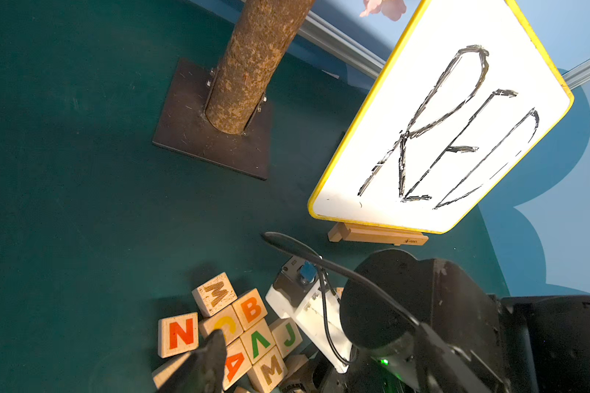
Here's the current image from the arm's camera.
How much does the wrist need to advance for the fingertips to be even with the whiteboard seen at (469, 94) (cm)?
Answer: I'd say 23.6 centimeters.
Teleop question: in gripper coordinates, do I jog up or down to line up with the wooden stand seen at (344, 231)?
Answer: For pointing at the wooden stand seen at (344, 231), the required vertical shift in the end effector's frame is down.
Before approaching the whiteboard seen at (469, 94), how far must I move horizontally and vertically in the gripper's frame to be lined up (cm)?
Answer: To center the whiteboard seen at (469, 94) on the tool axis, the gripper moves 17.2 centimeters right and 5.3 centimeters up.
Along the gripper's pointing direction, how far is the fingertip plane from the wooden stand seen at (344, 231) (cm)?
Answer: 22.3 centimeters forward.
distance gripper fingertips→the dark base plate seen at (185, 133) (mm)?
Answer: Around 295 millimeters to the dark base plate seen at (185, 133).
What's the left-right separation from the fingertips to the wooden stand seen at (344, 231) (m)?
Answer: 0.036 meters right, more or less.
